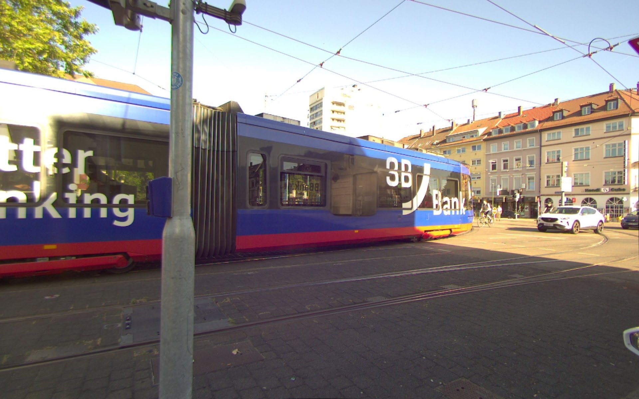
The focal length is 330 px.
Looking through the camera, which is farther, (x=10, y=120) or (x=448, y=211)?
(x=448, y=211)

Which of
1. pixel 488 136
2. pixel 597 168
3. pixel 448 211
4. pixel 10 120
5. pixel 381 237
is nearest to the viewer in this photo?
pixel 10 120

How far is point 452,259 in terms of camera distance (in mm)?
8042

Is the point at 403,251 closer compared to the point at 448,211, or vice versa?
the point at 403,251

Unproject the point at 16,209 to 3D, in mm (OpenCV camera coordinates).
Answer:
(-4688, 118, 5026)

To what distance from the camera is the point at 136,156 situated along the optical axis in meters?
8.12

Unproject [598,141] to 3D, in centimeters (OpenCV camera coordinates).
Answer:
(4044, -850, 4795)

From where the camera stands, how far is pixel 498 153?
61.0m

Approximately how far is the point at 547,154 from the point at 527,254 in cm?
5529

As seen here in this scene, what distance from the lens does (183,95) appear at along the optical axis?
1.60 m

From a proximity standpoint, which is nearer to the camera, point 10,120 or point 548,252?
point 10,120

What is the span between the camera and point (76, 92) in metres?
5.48

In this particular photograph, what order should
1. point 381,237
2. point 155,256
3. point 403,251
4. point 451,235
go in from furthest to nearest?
point 451,235 → point 381,237 → point 403,251 → point 155,256

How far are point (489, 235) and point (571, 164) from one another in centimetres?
4861

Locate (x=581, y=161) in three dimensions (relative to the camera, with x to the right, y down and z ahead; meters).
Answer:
(39.34, -5.95, 49.68)

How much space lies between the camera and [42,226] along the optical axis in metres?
5.21

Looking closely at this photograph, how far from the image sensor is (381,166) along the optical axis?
34.4 ft

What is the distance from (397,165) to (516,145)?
57730mm

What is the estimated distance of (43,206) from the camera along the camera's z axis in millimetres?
5191

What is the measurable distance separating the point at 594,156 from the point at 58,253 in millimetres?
62247

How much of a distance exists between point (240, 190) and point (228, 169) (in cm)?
54

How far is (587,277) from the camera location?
634 cm

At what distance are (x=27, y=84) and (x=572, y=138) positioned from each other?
63458 millimetres
